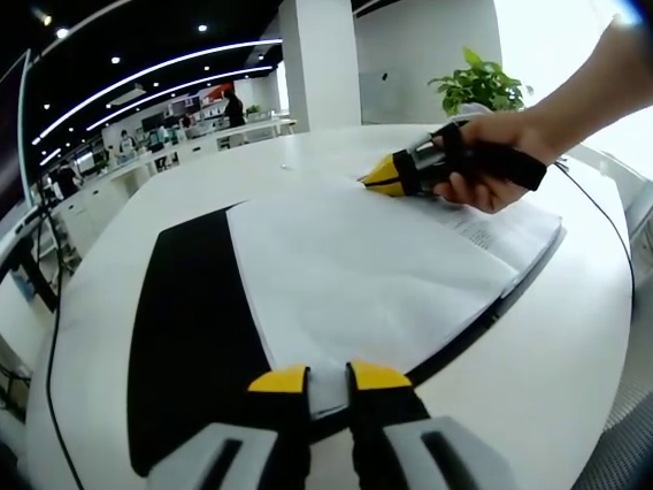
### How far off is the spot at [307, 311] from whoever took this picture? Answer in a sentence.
The estimated depth of the spot at [307, 311] from the camera is 0.155 meters.

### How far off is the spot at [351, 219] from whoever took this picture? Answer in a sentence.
The estimated depth of the spot at [351, 219] from the camera is 0.248 meters.

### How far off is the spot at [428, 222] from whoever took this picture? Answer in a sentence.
The estimated depth of the spot at [428, 222] from the camera is 0.223 meters.

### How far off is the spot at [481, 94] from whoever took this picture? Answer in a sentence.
The estimated depth of the spot at [481, 94] from the camera is 0.568 meters.

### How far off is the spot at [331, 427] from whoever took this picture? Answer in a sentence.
The estimated depth of the spot at [331, 427] from the camera is 0.093 meters.

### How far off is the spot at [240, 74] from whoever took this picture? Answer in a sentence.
The estimated depth of the spot at [240, 74] from the camera is 5.115 meters.

